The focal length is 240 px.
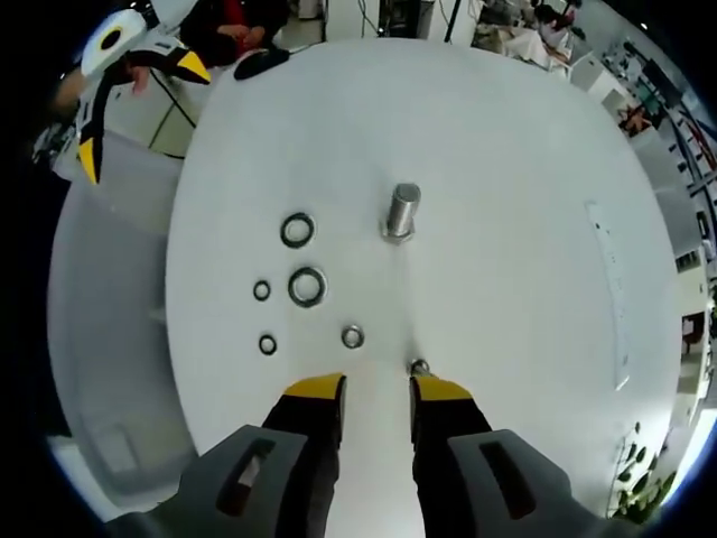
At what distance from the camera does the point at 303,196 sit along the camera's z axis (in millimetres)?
220

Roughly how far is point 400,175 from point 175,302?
0.912 feet

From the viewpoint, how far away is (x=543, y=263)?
208mm

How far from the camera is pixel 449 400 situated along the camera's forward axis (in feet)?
0.26

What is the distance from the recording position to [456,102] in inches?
10.16

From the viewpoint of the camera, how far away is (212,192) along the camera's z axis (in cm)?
22.3

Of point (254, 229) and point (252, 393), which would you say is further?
point (254, 229)

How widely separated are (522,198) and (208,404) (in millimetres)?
409

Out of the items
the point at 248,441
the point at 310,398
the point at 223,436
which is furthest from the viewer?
the point at 223,436

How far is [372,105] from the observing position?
25.1 cm

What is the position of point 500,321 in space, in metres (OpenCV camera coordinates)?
(0.125, 0.044, 0.196)

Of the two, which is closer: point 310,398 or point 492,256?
point 310,398

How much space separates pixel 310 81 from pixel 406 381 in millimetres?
411

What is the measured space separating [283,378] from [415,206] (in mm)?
175

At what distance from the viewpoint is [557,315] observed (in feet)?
0.64

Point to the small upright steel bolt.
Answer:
(419,365)

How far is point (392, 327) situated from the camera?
0.20m

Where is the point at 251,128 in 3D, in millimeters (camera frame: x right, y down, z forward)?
(-153, -193, 245)
